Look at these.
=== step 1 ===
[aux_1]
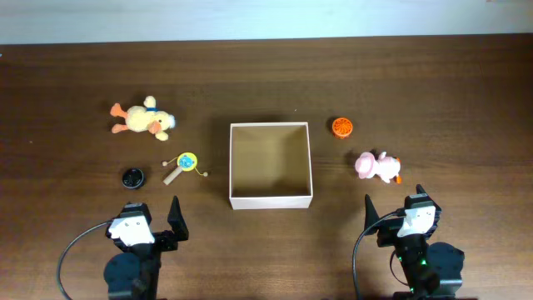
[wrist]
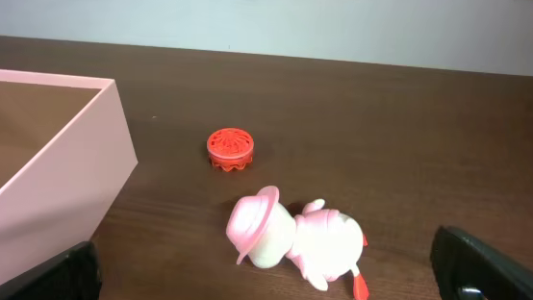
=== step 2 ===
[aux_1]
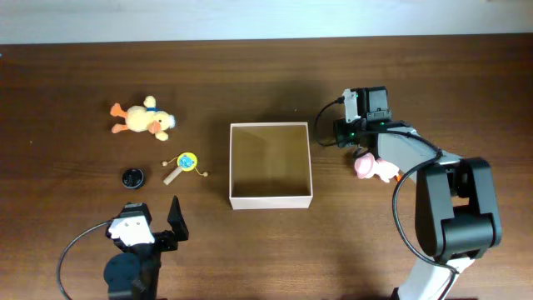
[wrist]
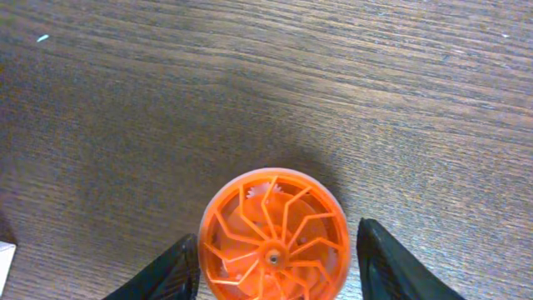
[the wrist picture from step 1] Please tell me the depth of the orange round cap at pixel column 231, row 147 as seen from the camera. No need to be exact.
The camera is 338 millimeters from the orange round cap at pixel column 231, row 147.
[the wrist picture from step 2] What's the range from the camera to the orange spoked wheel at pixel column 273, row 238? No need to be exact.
It's about 83 millimeters away.
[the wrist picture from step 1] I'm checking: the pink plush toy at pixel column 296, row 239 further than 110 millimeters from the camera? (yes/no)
Yes.
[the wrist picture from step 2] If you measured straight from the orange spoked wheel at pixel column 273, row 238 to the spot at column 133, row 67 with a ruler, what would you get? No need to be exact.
Around 98 millimeters, point to point.
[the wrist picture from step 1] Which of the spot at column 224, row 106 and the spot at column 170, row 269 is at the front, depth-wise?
The spot at column 170, row 269, I think.
